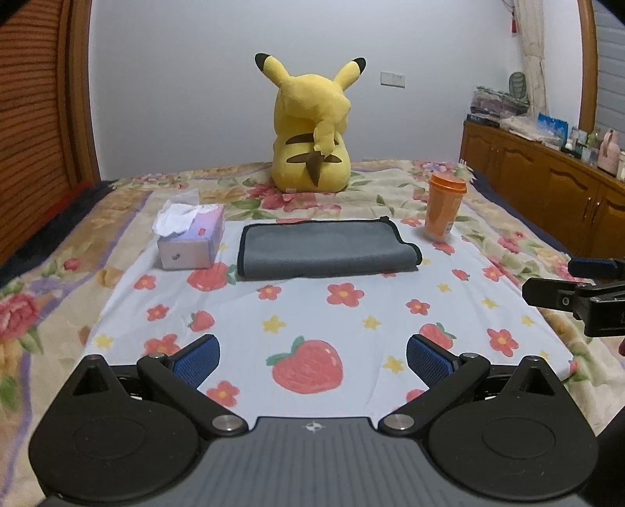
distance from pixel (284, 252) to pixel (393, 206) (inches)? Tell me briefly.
A string stretched from pixel (284, 252) to pixel (393, 206) would measure 16.4 inches.

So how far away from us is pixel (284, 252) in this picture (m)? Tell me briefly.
Pixel (284, 252) has a depth from the camera of 0.469 metres.

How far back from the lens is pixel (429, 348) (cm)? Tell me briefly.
Pixel (429, 348) is at a depth of 11.7 centimetres.

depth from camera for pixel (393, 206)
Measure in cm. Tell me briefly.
Relative to the camera, pixel (393, 206) sits at a depth of 76.0 centimetres.

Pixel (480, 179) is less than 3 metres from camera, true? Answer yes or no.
yes

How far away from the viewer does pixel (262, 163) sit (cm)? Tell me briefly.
Pixel (262, 163) sits 100.3 centimetres from the camera.

